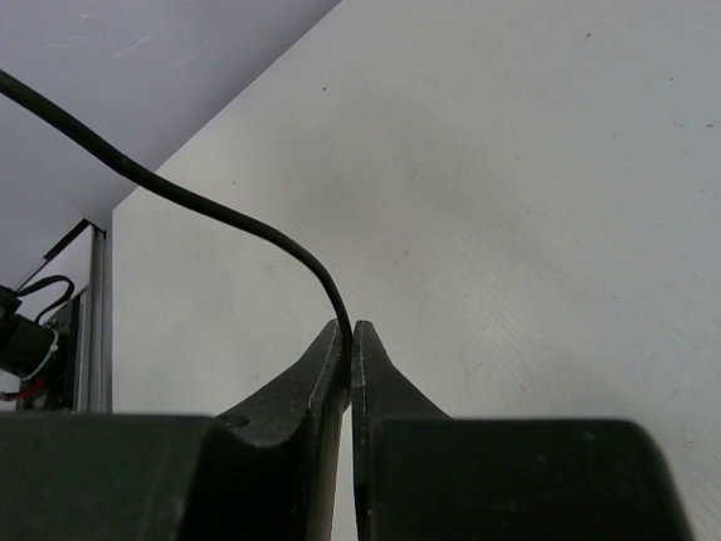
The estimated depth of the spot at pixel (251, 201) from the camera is 552 mm.
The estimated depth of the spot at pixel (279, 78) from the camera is 737 mm.
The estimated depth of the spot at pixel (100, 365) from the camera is 549 mm.
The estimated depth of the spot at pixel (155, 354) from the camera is 480 mm.
